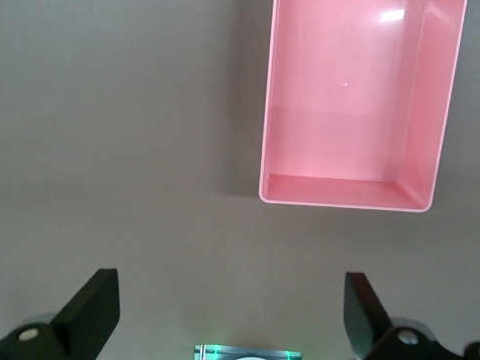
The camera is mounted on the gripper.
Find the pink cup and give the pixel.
I can't tell, because I don't see any pink cup.

Robot, how far are your fingertips from the bin near (441, 78)? (in mm) Answer in a sentence.
Measured at the fingertips, my distance to the bin near (441, 78) is 441 mm.

